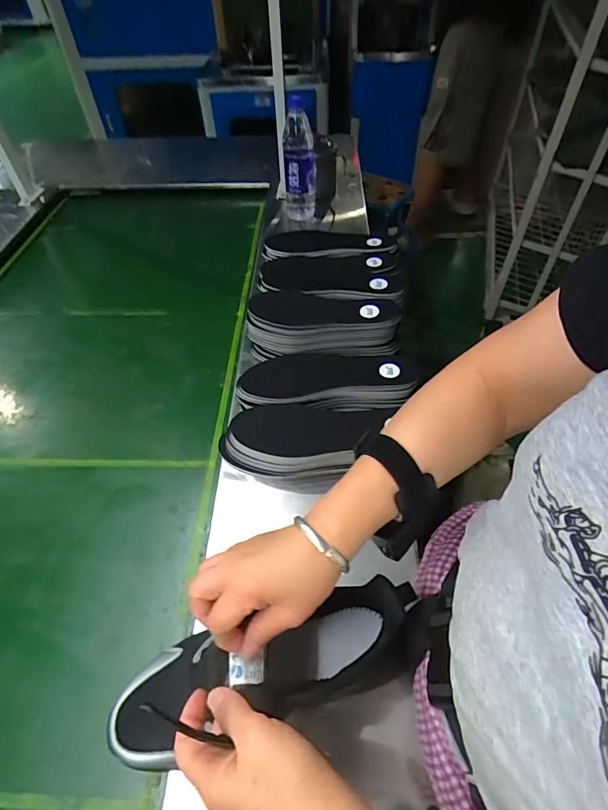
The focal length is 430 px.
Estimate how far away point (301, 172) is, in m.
0.855
